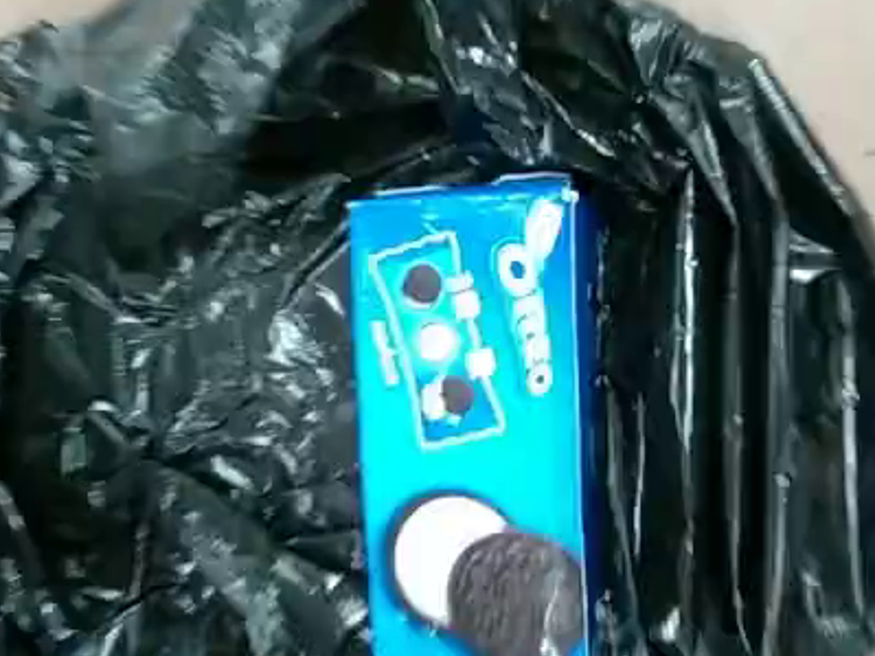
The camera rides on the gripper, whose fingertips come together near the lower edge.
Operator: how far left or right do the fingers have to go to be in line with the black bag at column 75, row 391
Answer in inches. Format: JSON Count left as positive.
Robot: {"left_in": 5.8}
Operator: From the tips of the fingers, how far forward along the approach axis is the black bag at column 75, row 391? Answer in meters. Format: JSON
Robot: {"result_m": 0.155}
